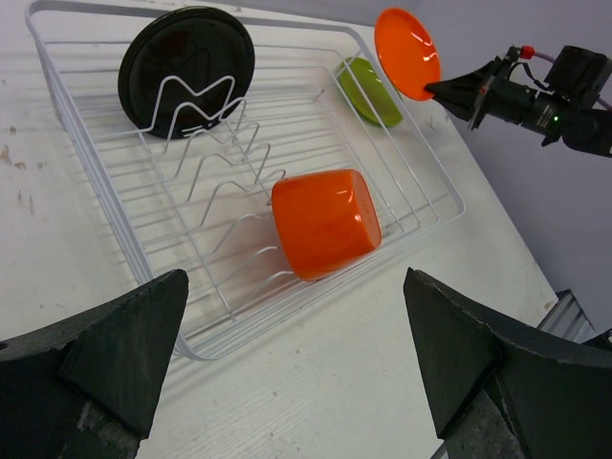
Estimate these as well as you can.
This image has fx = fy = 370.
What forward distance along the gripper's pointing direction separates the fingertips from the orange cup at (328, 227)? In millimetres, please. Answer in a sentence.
Along the gripper's pointing direction, the orange cup at (328, 227) lies ahead of the fingertips by 150 mm.
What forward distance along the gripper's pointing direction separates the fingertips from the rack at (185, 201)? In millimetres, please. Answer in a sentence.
Along the gripper's pointing direction, the rack at (185, 201) lies ahead of the fingertips by 217 mm.
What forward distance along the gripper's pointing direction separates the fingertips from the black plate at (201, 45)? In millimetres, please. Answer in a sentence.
Along the gripper's pointing direction, the black plate at (201, 45) lies ahead of the fingertips by 295 mm.
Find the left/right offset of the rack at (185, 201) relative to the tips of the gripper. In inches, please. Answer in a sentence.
Measured sideways from the fingers, the position of the rack at (185, 201) is 5.0 in left.
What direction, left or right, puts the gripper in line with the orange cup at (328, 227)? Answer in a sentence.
Compared with the jaws, the orange cup at (328, 227) is off to the right.
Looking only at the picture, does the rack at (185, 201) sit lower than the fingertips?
No.
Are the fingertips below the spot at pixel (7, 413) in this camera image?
No.
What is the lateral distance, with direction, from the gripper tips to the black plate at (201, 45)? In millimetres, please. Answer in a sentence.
The sideways correction needed to align the end effector with the black plate at (201, 45) is 97 mm left.
